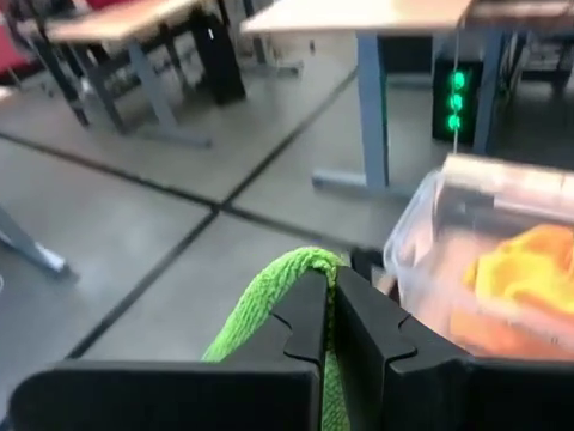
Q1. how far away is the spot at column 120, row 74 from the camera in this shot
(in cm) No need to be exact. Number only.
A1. 317

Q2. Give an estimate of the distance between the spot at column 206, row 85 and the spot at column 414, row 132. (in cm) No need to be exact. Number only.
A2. 206

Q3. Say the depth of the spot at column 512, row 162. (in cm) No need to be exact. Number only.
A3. 186

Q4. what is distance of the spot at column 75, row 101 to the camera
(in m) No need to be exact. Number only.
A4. 3.30

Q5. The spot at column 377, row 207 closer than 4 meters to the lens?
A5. Yep

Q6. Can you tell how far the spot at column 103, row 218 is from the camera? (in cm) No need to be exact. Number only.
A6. 235

